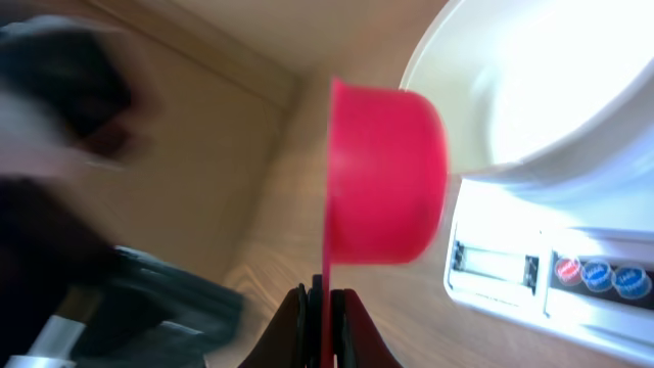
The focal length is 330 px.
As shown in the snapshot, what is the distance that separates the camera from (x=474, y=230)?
0.260 m

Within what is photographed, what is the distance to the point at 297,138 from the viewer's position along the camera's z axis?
79.4 cm

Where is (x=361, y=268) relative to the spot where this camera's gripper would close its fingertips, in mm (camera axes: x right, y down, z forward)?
(46, 69, 309)

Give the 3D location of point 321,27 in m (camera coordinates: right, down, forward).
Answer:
(-0.005, -0.356, 0.752)

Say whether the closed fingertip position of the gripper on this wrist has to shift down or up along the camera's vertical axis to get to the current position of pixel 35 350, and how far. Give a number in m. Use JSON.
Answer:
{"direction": "down", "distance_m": 0.027}

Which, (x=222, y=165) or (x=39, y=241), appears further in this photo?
(x=222, y=165)

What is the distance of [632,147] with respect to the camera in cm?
16.8

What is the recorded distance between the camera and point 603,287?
0.181 metres

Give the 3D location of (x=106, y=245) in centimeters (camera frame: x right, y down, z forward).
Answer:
(-9.8, 2.8, 14.8)

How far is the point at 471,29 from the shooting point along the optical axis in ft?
0.848

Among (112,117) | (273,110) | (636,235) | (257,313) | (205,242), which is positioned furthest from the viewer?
(273,110)

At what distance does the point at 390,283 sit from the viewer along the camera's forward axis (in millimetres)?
351

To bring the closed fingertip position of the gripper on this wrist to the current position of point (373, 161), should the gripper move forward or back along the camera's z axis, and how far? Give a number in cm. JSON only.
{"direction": "forward", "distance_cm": 2.2}

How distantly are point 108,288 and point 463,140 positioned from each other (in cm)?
25.7

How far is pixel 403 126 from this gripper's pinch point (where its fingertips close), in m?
0.068

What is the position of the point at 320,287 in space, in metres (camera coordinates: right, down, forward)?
(-0.001, 0.028, 0.090)

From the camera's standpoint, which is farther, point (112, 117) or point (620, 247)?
point (620, 247)

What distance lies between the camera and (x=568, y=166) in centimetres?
16.8

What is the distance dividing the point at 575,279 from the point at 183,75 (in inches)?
35.09

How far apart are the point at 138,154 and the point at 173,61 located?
0.827ft

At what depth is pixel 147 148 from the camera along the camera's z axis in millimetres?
800

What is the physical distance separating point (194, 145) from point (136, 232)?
25.2cm

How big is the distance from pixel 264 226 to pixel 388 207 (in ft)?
2.207

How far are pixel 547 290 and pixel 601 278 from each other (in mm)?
30

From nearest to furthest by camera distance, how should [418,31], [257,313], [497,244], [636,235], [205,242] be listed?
[636,235] < [497,244] < [418,31] < [257,313] < [205,242]

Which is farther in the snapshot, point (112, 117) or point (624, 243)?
point (624, 243)

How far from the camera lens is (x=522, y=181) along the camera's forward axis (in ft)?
0.605
